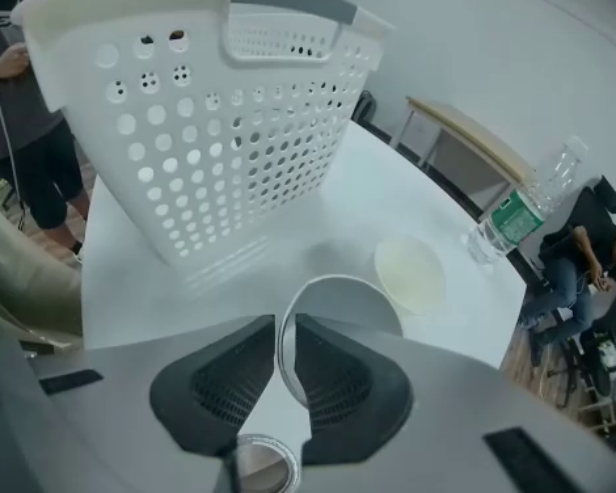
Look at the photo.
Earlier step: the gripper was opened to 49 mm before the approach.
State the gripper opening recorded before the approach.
49 mm
Find the distance between the white table at (384, 192) and the spot at (361, 150). Report lengths in mm. A rough figure will do. Spell it out.
One hundred thirty-two millimetres.
Is the spot at (253, 34) or the spot at (413, 180) the nearer one?
The spot at (253, 34).
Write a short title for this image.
Gripper at a White Table
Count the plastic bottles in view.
There is one plastic bottle.
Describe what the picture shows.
A gripper with two dark fingertips reaches over a white table holding a white perforated basket, cups and a clear bottle with a green label, with people in the room behind.
Work out how far the white table at (384, 192) is from the camera's viewpoint. Report lengths in mm. A rough figure will do. Spell it out.
Three hundred thirty-three millimetres.
